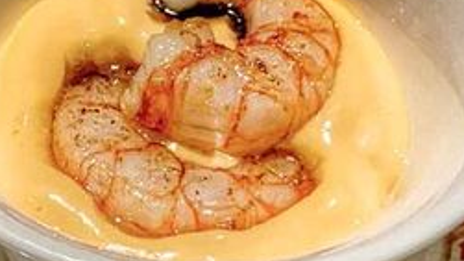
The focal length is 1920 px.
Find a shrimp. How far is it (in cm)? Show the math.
Position in the image: (159, 171)
Edge pixels: (52, 124), (276, 213)
Apparent span = √((276 - 52)² + (213 - 124)²) = 241 px
Real span ≈ 3.4 cm
Distance from the camera = focal length × real span / apparent span = 1920 × 3.4 / 241 = 27.1 cm
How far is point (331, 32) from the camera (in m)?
0.292
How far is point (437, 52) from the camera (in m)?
0.274
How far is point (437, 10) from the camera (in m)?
0.272
